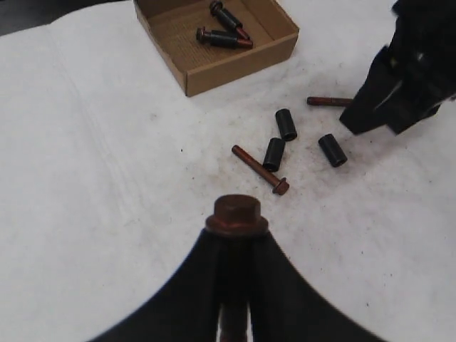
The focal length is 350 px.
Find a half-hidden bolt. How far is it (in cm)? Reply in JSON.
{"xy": [281, 187], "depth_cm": 35.0}
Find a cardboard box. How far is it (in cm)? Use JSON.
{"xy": [201, 68], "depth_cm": 38.7}
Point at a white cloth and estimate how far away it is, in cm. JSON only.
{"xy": [117, 163], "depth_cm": 36.4}
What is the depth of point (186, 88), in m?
0.402
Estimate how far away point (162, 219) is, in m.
0.338
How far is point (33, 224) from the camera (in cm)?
32.5
